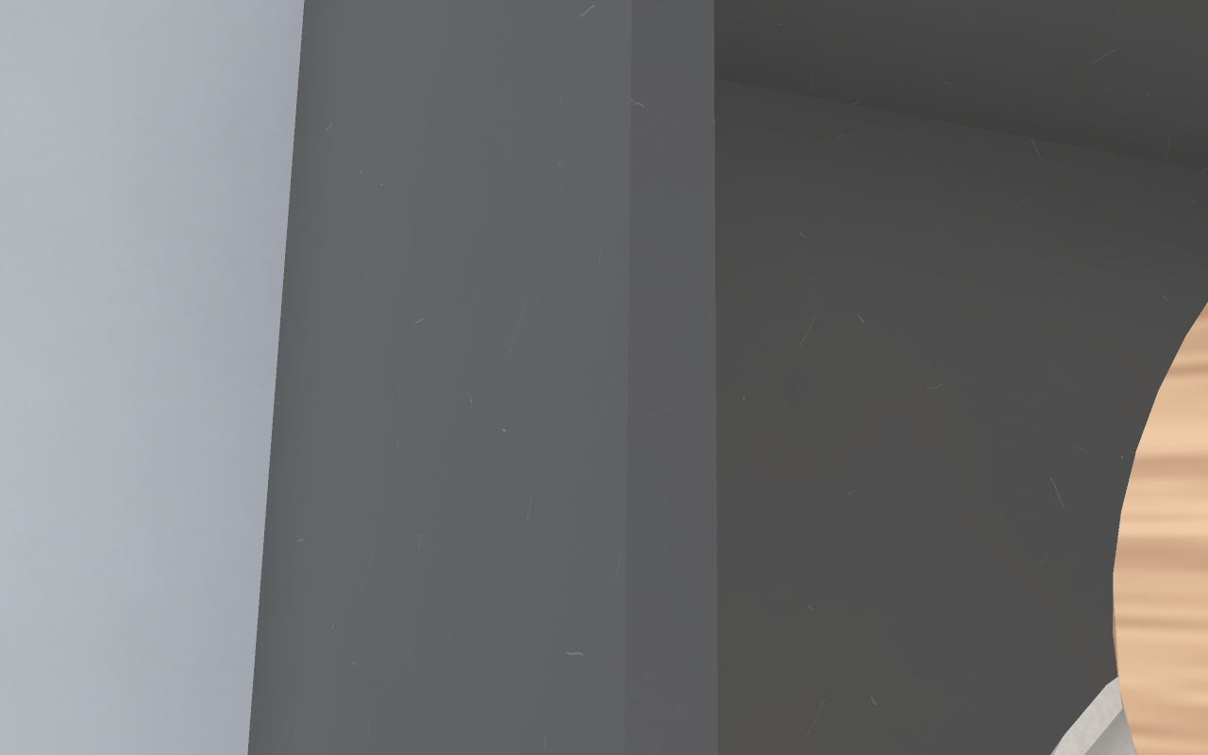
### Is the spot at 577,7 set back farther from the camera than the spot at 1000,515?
No.

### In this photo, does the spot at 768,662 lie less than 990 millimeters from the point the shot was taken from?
Yes.

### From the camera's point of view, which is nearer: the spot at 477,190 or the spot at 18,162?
The spot at 477,190.

